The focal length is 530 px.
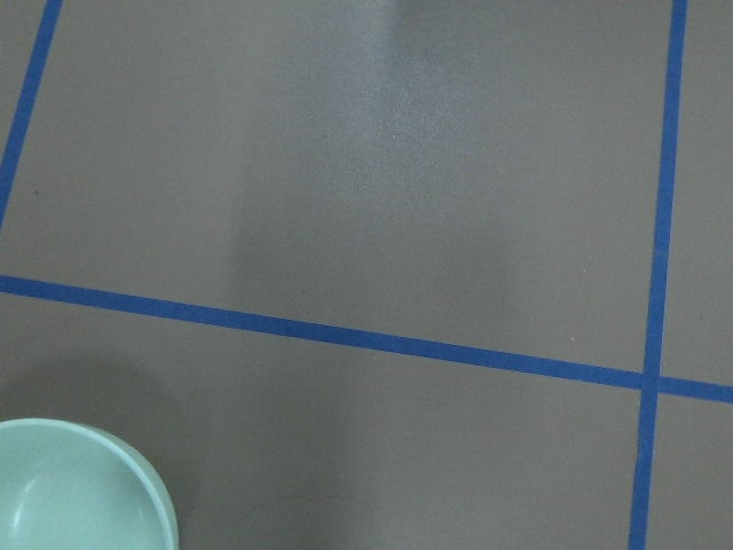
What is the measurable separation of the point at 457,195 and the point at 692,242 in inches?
5.85

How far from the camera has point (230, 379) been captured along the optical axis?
12.03 inches

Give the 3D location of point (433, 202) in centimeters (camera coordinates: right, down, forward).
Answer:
(4.1, -4.3, 32.3)

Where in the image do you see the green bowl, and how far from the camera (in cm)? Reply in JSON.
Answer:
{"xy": [69, 487], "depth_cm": 28.4}

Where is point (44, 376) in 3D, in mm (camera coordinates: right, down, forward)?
(-185, 59, 302)

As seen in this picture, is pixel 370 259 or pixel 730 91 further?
pixel 730 91

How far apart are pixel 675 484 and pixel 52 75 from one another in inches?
17.65

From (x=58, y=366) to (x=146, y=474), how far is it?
0.339 ft

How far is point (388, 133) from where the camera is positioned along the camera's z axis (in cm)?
32.7

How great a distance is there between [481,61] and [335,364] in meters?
0.211

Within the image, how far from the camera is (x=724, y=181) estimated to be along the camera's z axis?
1.088 ft

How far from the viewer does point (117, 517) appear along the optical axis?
28.3cm

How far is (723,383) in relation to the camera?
12.47 inches

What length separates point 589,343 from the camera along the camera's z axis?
0.317m

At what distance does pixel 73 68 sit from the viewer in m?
0.325

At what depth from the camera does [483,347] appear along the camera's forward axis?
1.030 ft

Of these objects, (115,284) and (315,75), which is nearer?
(115,284)
